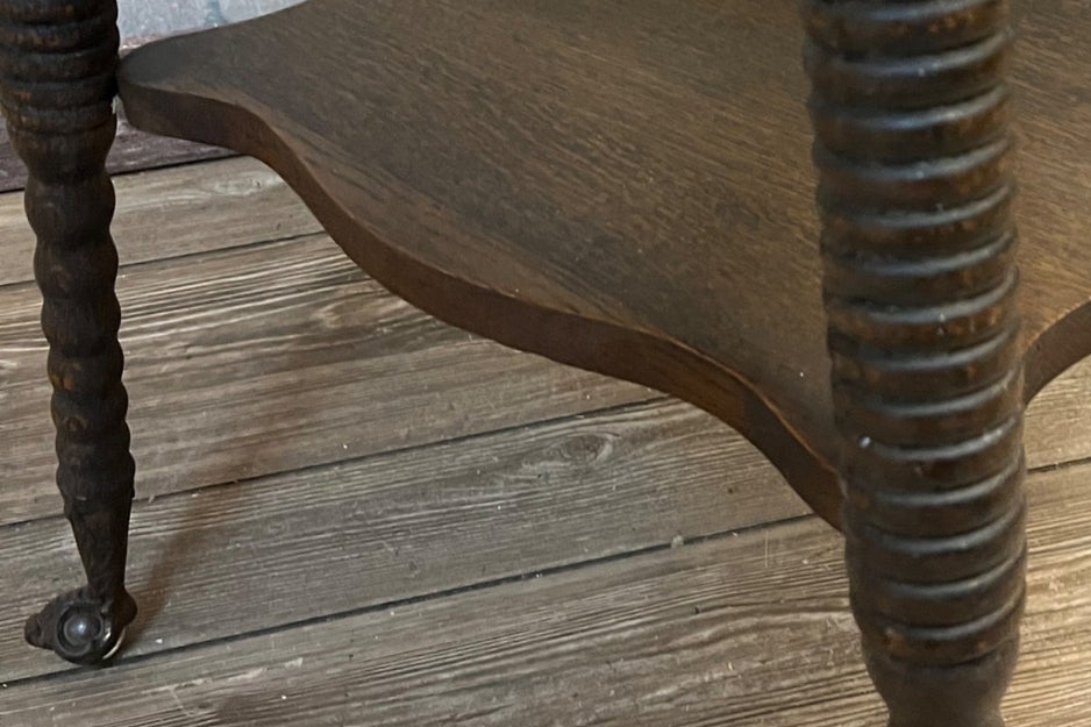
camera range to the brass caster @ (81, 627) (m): 0.962
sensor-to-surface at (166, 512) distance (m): 1.046
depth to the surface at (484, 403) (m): 1.108
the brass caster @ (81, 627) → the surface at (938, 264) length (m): 0.454
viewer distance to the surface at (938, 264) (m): 0.671
